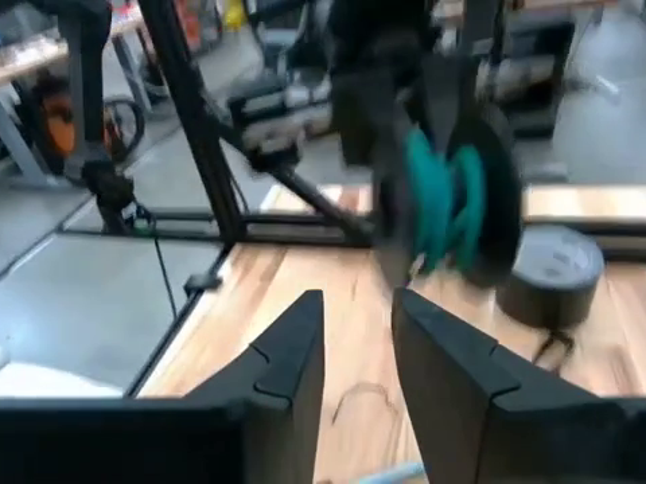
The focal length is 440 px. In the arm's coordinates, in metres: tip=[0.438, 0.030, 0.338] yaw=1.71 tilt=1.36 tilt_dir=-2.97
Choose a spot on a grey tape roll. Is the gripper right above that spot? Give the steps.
Grey tape roll: at (553, 273)
Spot straight below the gripper: below the picture
Error right in the picture: about 0.212 m
Error up in the picture: about 0.285 m
Picture right, in the arm's axes = (cos(yaw), sin(yaw)) = (cos(1.71), sin(1.71)) = (-0.139, 0.990)
Picture up, in the arm's axes = (-sin(yaw), cos(yaw)) = (-0.990, -0.139)
Move = error right * picture right + error up * picture up = 0.212 * (-0.139, 0.990) + 0.285 * (-0.990, -0.139) = (-0.312, 0.170) m
New position = tip + move = (0.438, 0.030) + (-0.312, 0.170) = (0.126, 0.200) m
Length of the move = sqrt((-0.312)^2 + 0.170^2) = 0.355 m
Lined up (within 0.02 m)? 0.355 >= 0.02, so no
